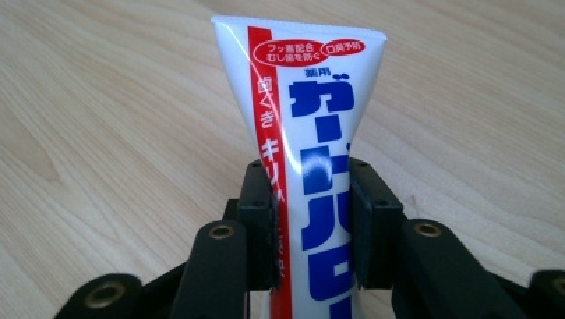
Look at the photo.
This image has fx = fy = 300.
Question: Which lies at the greater depth: pixel (147, 152) or the toothpaste tube at pixel (311, 133)?
Answer: Looks like pixel (147, 152).

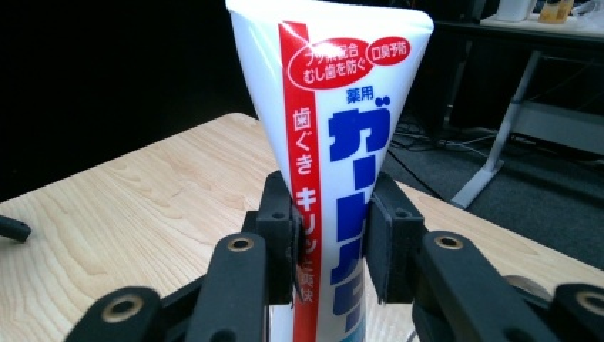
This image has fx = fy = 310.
Question: Which lies at the greater depth: pixel (258, 133) or the tube at pixel (335, 143)?
Answer: Looks like pixel (258, 133).

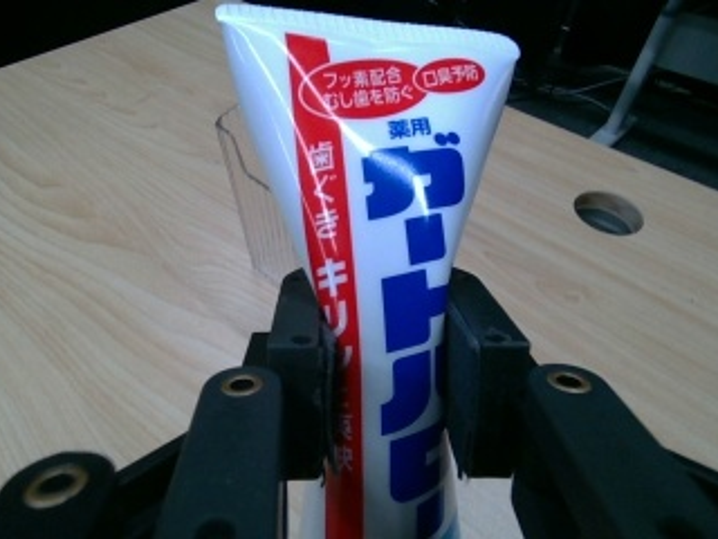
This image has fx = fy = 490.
Question: Which lies at the greater depth: pixel (528, 409) or pixel (573, 129)?
Answer: Looks like pixel (573, 129).

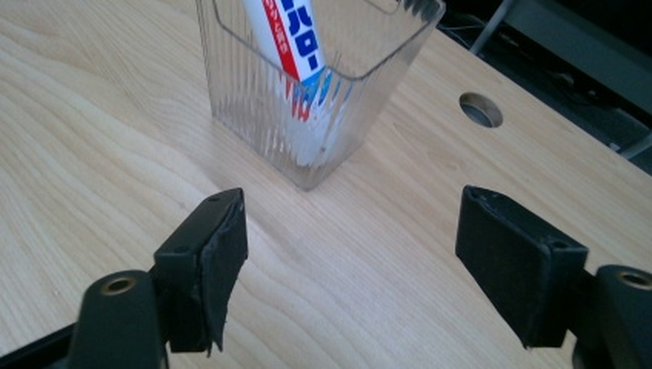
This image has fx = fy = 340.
Question: Which lies at the greater depth: pixel (163, 33) or pixel (289, 182)?
Answer: Looks like pixel (163, 33).

